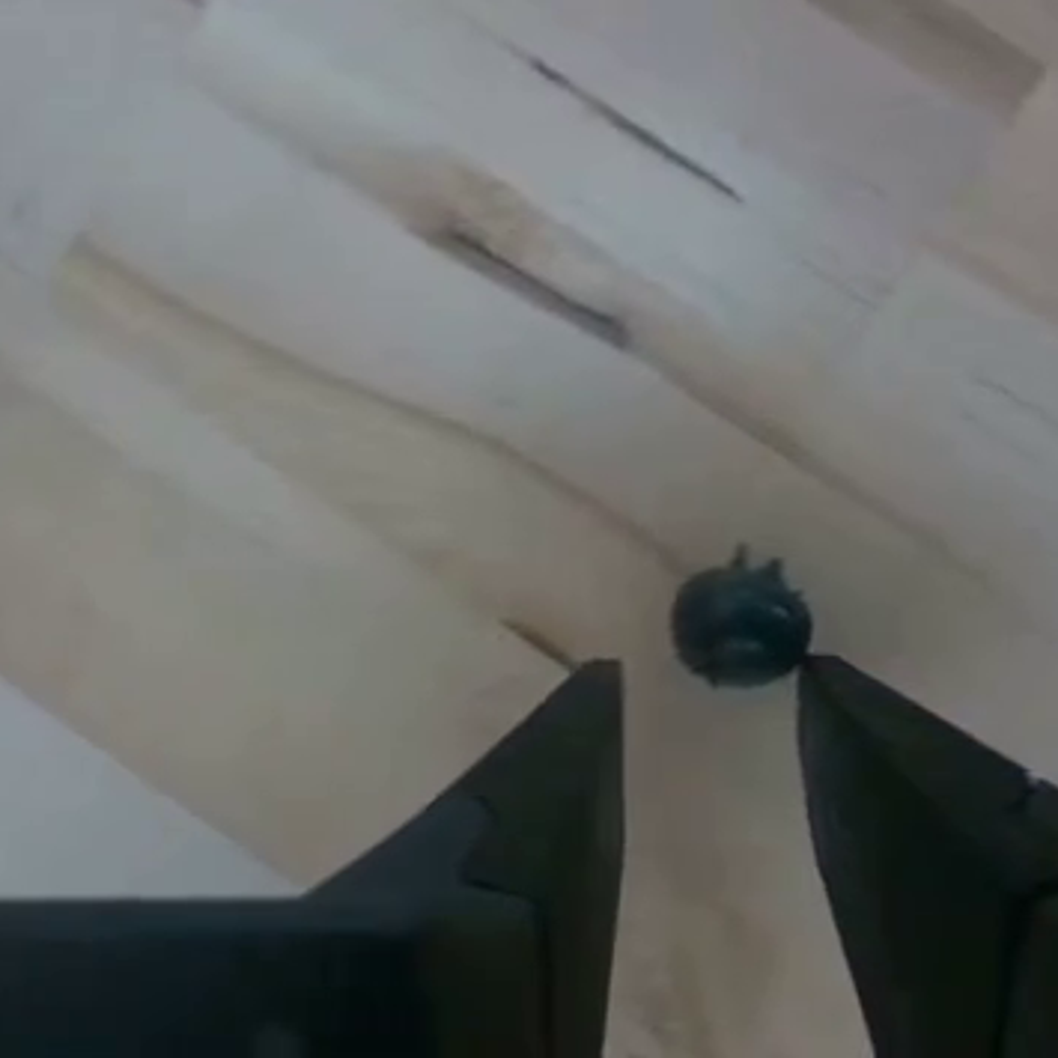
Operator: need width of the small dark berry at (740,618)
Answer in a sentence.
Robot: A gripper closing on the small dark berry at (740,618) needs an opening of about 0.016 m.
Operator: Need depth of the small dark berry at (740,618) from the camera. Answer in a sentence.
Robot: In this image, the depth of the small dark berry at (740,618) is roughly 0.110 m.
